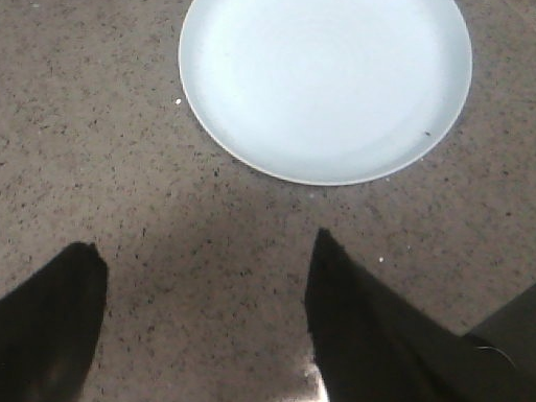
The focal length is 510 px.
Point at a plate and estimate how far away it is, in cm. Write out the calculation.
Pixel: (325, 58)
Edge pixels: (179, 60), (471, 60)
Apparent size = 471 - 179 = 292 px
Actual size ≈ 18.2 cm
Depth = focal length · actual size / apparent size = 510 · 18.2 / 292 = 31.8 cm
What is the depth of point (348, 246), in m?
0.303
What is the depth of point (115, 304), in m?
0.302
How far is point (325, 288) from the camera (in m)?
0.108
